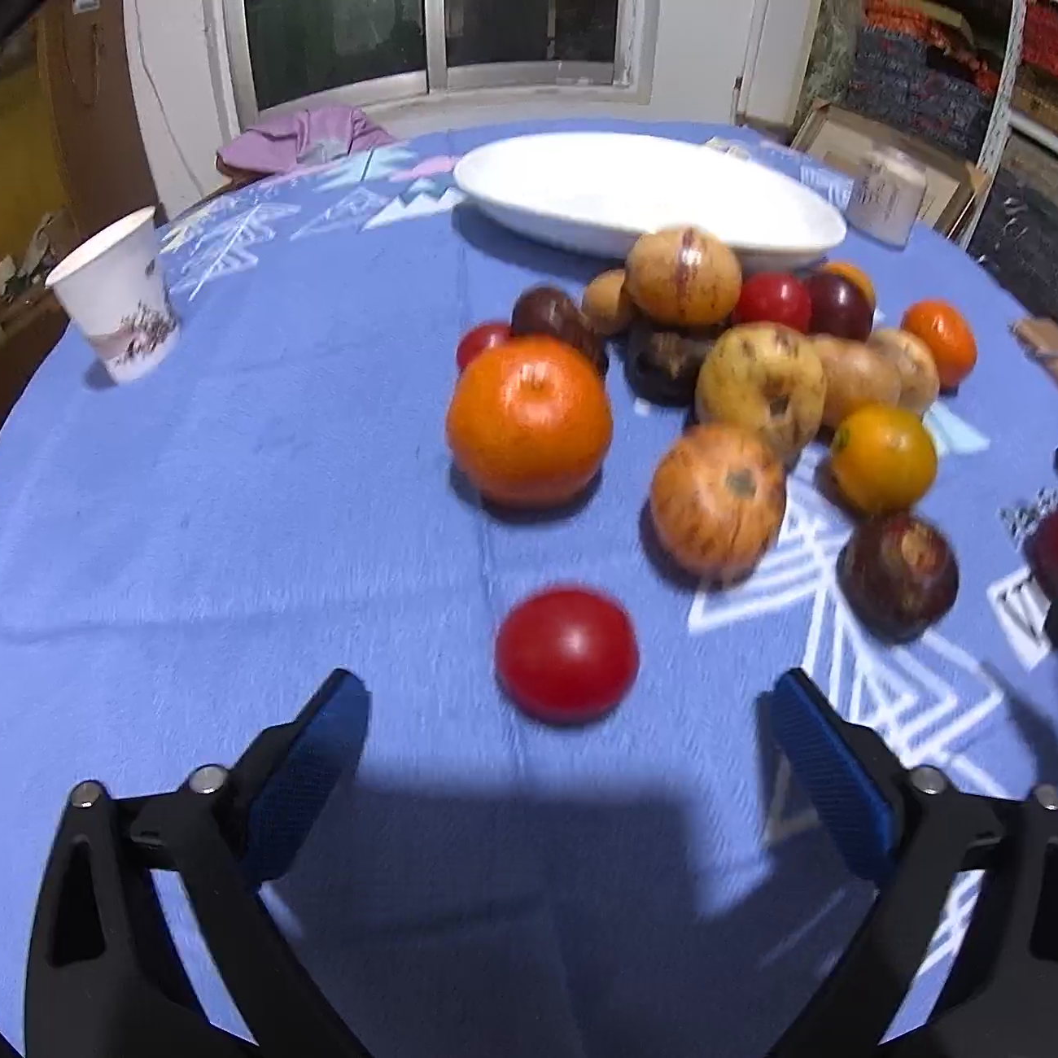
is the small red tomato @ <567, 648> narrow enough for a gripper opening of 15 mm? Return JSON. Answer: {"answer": false}
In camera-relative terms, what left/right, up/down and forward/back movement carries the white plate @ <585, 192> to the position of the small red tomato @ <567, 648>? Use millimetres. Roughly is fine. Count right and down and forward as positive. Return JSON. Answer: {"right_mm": -13, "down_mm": 268, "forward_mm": -198}
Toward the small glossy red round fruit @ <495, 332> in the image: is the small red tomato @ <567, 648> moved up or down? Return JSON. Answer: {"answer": "up"}
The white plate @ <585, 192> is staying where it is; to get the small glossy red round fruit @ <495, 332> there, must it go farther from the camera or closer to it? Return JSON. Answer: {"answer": "farther"}
